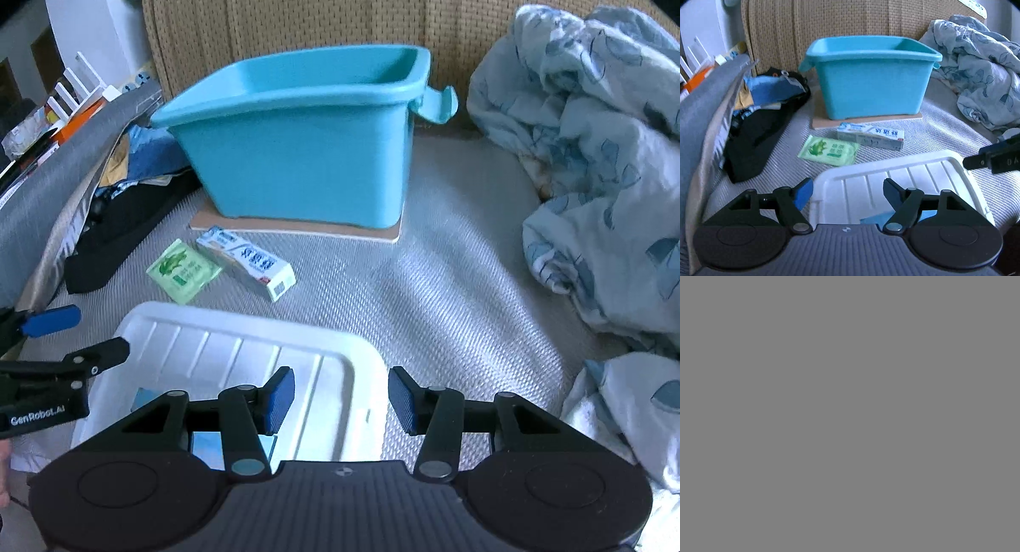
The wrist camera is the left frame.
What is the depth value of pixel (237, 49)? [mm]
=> Roughly 403 millimetres.
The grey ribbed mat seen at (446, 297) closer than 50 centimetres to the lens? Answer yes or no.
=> Yes.
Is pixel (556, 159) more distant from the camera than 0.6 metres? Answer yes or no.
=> No.
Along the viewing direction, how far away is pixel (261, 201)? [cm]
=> Roughly 30.8 centimetres.
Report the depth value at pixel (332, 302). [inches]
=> Roughly 10.3 inches.
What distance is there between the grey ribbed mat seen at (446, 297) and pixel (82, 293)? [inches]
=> Roughly 17.4 inches.
